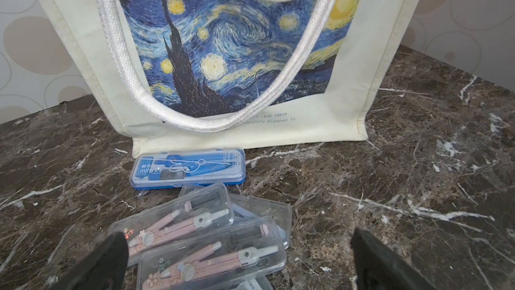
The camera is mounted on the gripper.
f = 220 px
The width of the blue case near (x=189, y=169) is 4.6 cm.
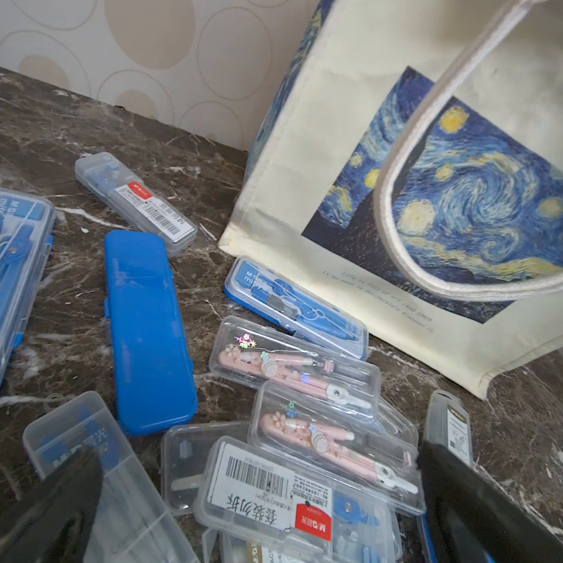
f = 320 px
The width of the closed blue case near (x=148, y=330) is 5.0 cm.
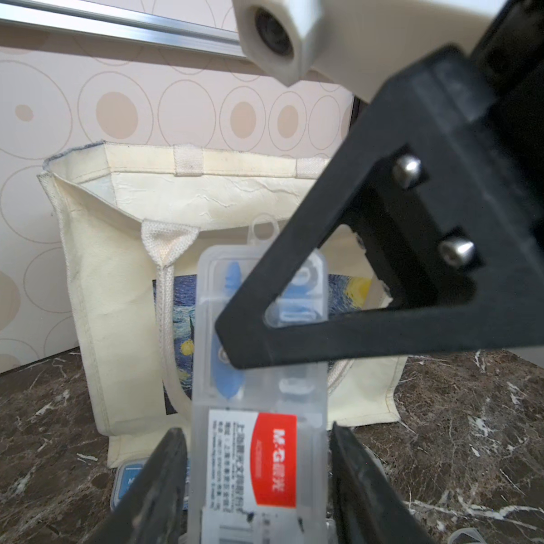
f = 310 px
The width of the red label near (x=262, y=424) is 1.3 cm.
